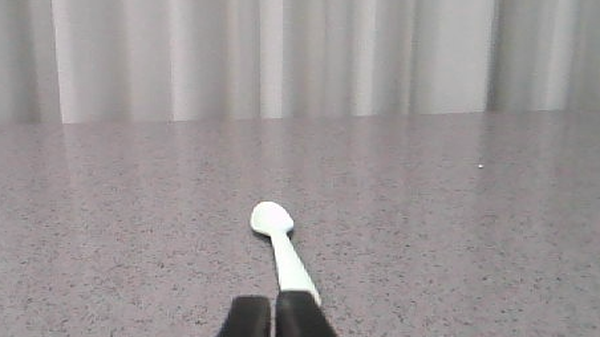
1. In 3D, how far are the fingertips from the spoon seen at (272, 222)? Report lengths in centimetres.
approximately 37.0 centimetres
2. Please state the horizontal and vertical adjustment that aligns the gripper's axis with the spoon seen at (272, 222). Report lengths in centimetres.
0.9 centimetres right and 14.5 centimetres down
